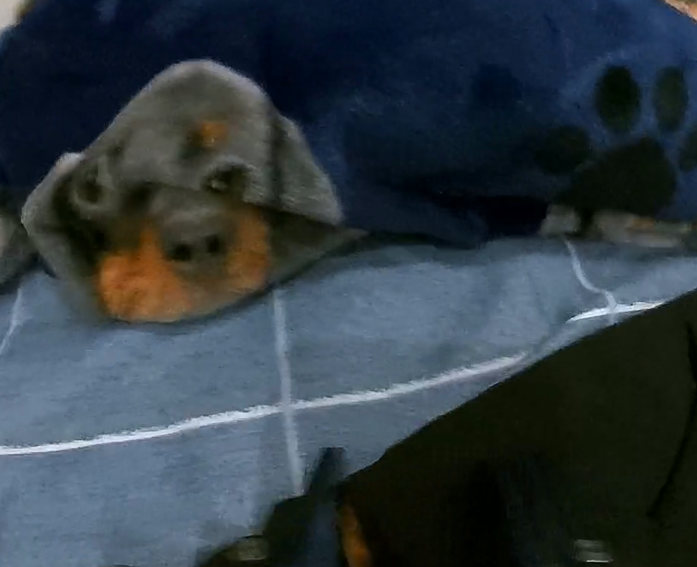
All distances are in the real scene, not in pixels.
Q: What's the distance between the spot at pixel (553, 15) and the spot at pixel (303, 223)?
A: 11 cm
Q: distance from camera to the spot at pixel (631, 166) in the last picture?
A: 14 cm
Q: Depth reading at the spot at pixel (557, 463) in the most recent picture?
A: 11 cm
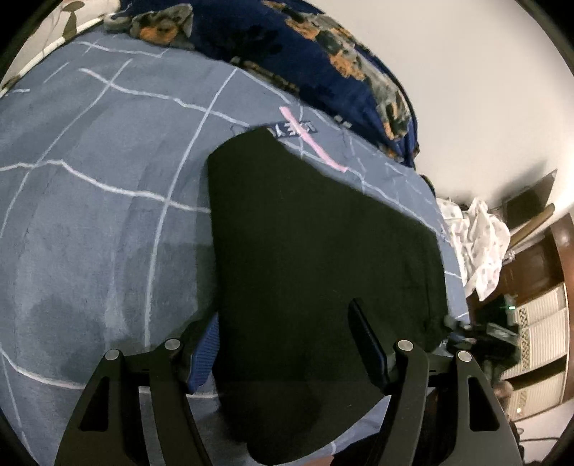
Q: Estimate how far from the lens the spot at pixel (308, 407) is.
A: 11 cm
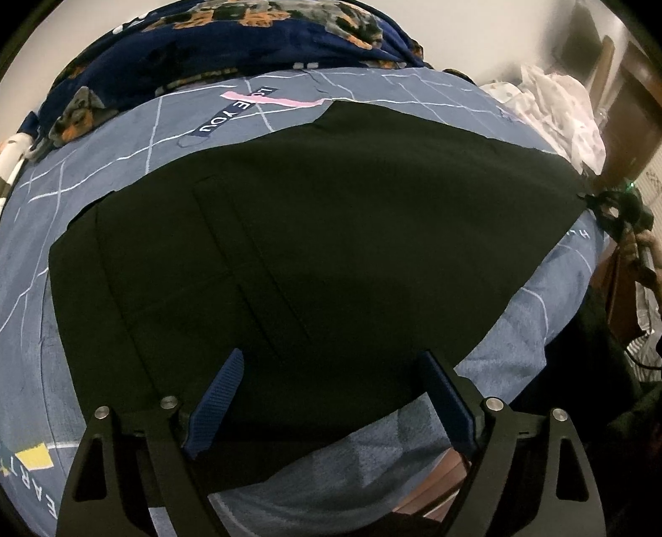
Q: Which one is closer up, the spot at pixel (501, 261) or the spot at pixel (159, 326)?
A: the spot at pixel (159, 326)
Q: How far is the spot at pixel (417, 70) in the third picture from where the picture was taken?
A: 44 cm
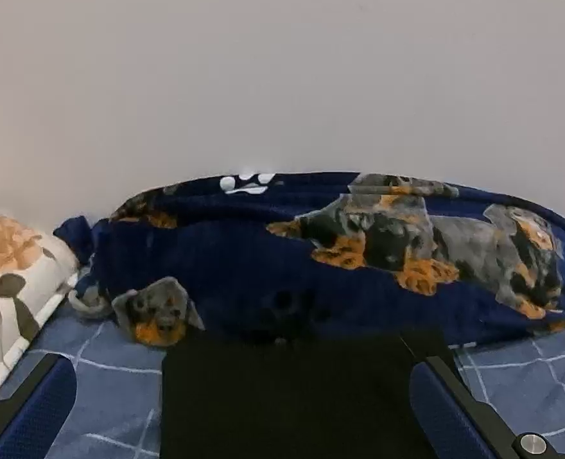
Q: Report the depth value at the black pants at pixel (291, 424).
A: 34 cm
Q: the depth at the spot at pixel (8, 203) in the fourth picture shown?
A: 57 cm
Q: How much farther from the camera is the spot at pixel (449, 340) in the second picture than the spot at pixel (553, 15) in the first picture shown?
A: 11 cm
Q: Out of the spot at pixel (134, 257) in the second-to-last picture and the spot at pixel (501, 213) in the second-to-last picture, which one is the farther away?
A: the spot at pixel (501, 213) in the second-to-last picture
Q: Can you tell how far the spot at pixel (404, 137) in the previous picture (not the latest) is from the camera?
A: 22 cm
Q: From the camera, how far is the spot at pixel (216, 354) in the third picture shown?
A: 11 cm
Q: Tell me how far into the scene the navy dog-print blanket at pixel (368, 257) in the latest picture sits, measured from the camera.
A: 46 cm
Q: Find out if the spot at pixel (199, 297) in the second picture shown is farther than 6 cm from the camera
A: yes
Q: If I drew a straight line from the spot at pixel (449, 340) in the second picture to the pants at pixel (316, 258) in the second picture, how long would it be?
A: 25 cm
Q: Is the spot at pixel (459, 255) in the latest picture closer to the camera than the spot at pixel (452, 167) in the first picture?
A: no
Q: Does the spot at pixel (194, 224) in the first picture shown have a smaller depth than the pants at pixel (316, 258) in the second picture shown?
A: yes
